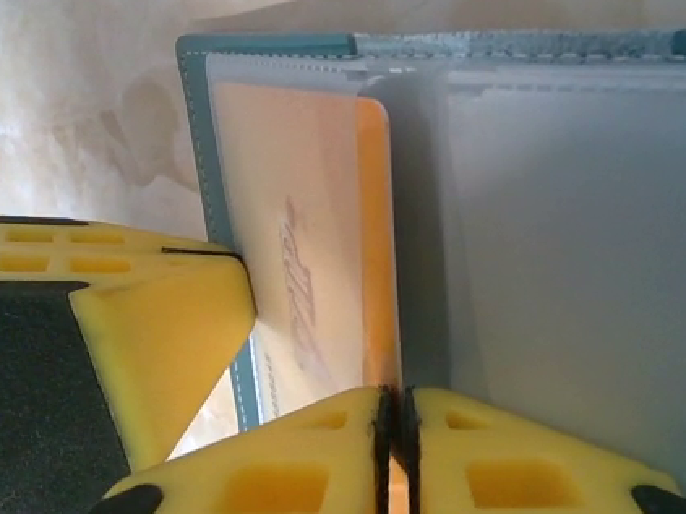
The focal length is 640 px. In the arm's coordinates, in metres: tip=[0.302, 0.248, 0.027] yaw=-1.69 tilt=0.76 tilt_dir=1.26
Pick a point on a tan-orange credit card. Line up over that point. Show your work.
Tan-orange credit card: pixel (305, 154)
Going straight down, the gripper lands at: (429, 395)
Gap right in the image ≈ -0.028 m
Gap up in the image ≈ 0.033 m
Image right, in the arm's axes = (cos(yaw), sin(yaw)) = (cos(-1.69), sin(-1.69)) = (-0.119, -0.993)
Image up, in the arm's axes = (-sin(yaw), cos(yaw)) = (0.993, -0.119)
Move = gap right × image right + gap up × image up = -0.028 × (-0.119, -0.993) + 0.033 × (0.993, -0.119) = (0.036, 0.024) m
New position = tip + move = (0.302, 0.248) + (0.036, 0.024) = (0.338, 0.272) m
Length of the move = √(0.036² + 0.024²) = 0.043 m
Lined up already (within 0.02 m)? 0.043 ≥ 0.02, so no
